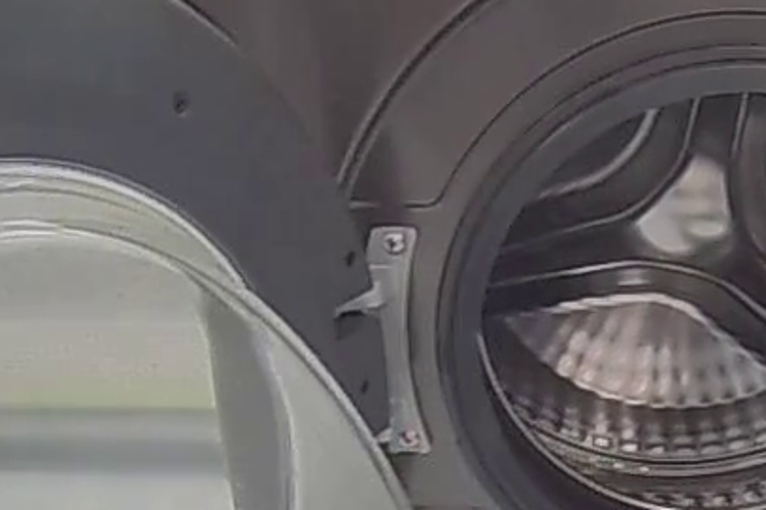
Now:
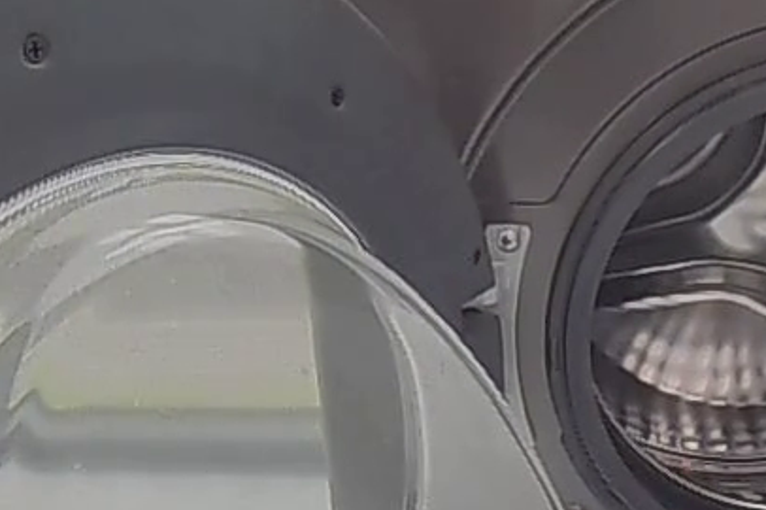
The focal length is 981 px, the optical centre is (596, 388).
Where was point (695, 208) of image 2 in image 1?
[621, 208]
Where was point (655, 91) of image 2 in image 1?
[538, 91]
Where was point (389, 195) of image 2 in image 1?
[243, 201]
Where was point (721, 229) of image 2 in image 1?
[649, 229]
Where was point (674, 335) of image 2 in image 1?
[610, 336]
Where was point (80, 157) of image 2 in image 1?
out of view
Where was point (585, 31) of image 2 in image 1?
[466, 32]
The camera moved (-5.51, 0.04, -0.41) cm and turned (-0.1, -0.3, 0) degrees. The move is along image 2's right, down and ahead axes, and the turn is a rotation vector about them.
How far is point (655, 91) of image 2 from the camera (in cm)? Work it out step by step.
Match in image 1: (538, 91)
Lens distortion: small
With the camera's turn undone = (538, 91) rotated by (0.1, 0.3, 0) degrees = (543, 89)
Shift in x = 543 - 655 = -112 px
Pixels from centre = 543 - 596 = -53 px
Depth = (focal length * move right - pixels from centre * move ahead) / shift = (981 * (-5.51) - (-53) * (-0.41)) / (-112) = (-5405.31 - 21.73) / (-112) = -5427.04 / (-112) = 48.5 cm
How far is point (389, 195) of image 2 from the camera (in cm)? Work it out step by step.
Match in image 1: (243, 201)
Lens distortion: too large to triangulate
Depth by eye: about 38.1 cm
